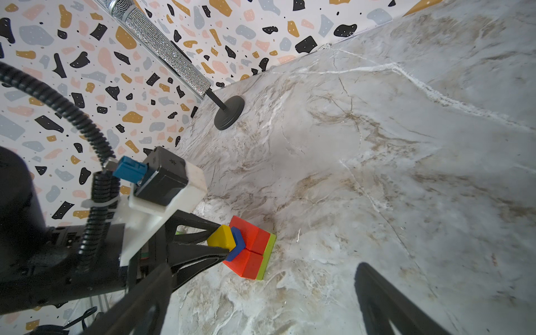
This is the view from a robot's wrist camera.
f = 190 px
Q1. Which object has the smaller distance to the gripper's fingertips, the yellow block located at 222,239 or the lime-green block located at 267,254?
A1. The yellow block

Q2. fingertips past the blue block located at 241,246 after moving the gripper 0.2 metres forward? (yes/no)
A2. Yes

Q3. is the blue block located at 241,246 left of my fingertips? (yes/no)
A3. Yes

